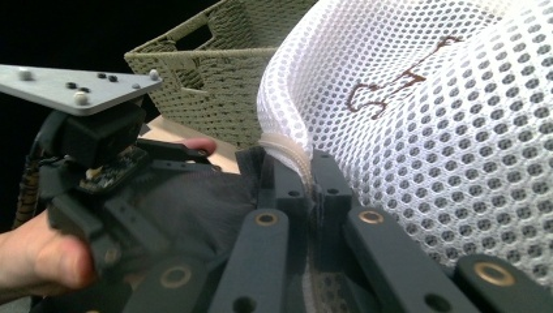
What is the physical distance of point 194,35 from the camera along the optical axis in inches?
20.91

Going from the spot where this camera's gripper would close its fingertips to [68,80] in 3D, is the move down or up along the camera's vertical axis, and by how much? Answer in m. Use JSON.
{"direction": "up", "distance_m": 0.046}

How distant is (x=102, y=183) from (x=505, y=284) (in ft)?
0.591

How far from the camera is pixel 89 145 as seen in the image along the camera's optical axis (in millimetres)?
150

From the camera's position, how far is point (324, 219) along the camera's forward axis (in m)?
0.080

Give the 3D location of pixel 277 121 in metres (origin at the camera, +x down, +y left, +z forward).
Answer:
(-0.013, 0.000, 0.108)

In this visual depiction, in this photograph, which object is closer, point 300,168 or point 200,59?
point 300,168

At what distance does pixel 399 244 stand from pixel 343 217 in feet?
0.065

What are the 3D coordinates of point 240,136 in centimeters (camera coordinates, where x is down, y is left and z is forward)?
(-2.3, 4.1, 33.0)

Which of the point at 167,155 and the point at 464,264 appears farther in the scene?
the point at 167,155

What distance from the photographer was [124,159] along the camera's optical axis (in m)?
0.181

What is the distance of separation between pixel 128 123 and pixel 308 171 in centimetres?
12.2

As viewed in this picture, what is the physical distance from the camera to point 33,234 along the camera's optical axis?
6.76 inches

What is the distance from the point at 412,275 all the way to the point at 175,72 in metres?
0.362

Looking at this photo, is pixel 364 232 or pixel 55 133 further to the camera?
pixel 55 133

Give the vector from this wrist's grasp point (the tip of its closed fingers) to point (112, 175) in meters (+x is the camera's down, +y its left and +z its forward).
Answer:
(0.005, 0.106, 0.056)

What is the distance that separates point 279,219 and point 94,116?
0.131 m

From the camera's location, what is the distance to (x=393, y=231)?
65 mm

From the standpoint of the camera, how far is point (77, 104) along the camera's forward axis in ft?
0.435

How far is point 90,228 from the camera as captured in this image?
14.7 cm

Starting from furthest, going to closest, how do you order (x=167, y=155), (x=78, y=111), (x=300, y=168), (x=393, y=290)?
(x=167, y=155)
(x=78, y=111)
(x=300, y=168)
(x=393, y=290)

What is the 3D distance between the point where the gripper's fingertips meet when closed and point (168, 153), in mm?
140

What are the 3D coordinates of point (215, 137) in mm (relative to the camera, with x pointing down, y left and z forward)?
(-25, 82, 387)

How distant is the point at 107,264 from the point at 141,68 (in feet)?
1.204

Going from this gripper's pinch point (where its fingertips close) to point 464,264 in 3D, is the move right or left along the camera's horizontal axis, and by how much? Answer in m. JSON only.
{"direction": "right", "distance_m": 0.029}

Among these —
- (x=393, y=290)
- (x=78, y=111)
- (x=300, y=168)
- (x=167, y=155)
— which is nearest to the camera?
(x=393, y=290)

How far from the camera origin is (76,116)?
0.144m
